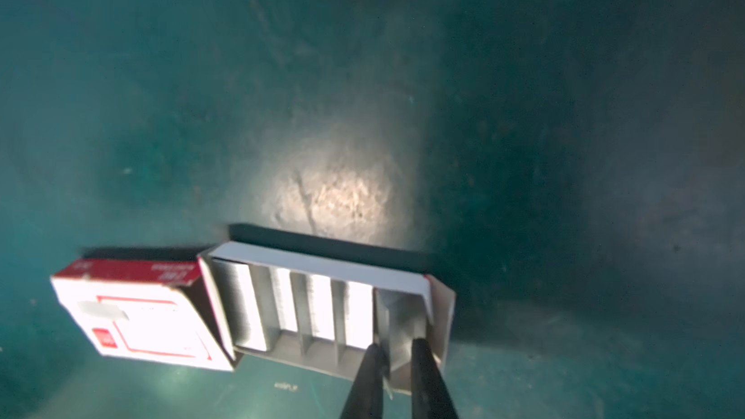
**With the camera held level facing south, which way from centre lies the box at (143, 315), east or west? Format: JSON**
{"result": "east"}

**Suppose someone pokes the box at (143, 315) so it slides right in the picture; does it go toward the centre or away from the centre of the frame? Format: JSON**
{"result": "toward the centre"}

